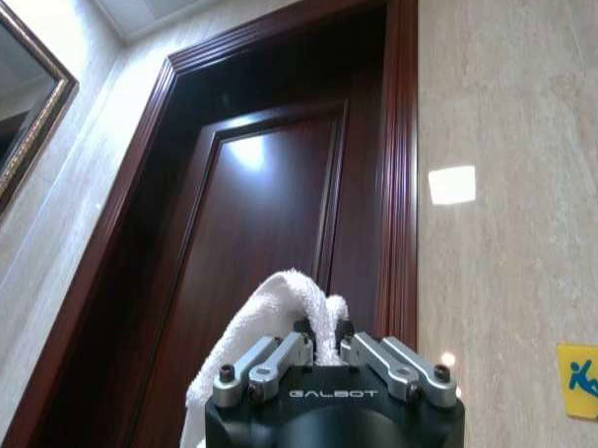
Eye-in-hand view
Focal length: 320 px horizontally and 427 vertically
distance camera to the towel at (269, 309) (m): 0.22
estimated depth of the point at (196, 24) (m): 1.16
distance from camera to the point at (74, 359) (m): 0.72
